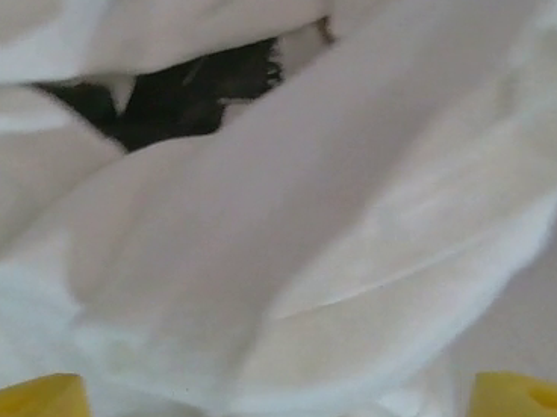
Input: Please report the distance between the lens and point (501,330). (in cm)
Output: 25.8
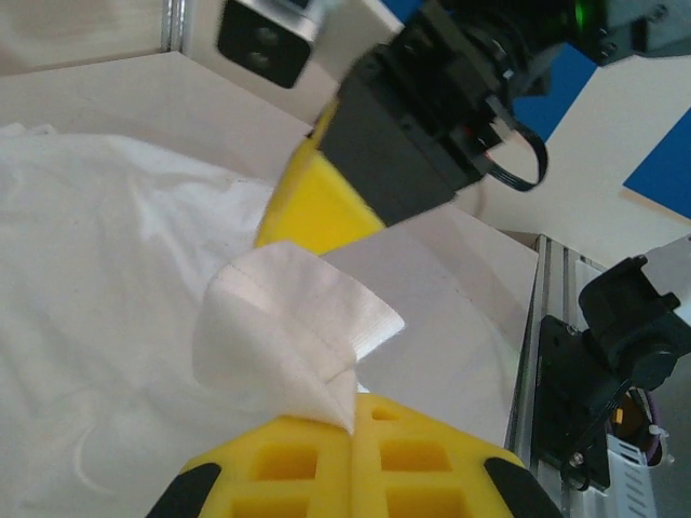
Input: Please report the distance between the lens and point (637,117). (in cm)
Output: 55.5
